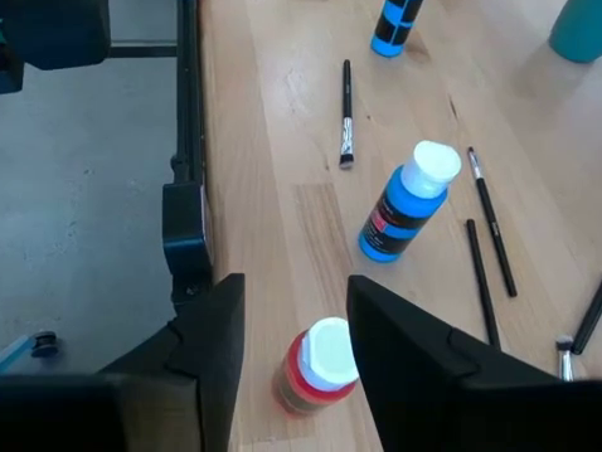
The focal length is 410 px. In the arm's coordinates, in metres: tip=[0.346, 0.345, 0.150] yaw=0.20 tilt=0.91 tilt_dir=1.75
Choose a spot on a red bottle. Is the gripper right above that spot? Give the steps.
Red bottle: pixel (316, 368)
Going straight down, the gripper lands at: (275, 383)
Offset right in the image: about 0.012 m
Offset up in the image: about -0.006 m (measured in the arm's xy plane; from this camera angle, the point appears above the landing spot)
Image right, in the arm's axes = (cos(yaw), sin(yaw)) = (cos(0.20), sin(0.20)) = (0.980, 0.199)
Image up, in the arm's axes = (-sin(yaw), cos(yaw)) = (-0.199, 0.980)
Move = offset right * image right + offset up * image up = 0.012 * (0.980, 0.199) + (-0.006) * (-0.199, 0.980) = (0.013, -0.003) m
Target = tip + move = (0.346, 0.345) + (0.013, -0.003) = (0.359, 0.342) m
Distance to move = sqrt(0.013^2 + (-0.003)^2) = 0.013 m
Lined up (within 0.02 m)? 0.013 < 0.02, so yes
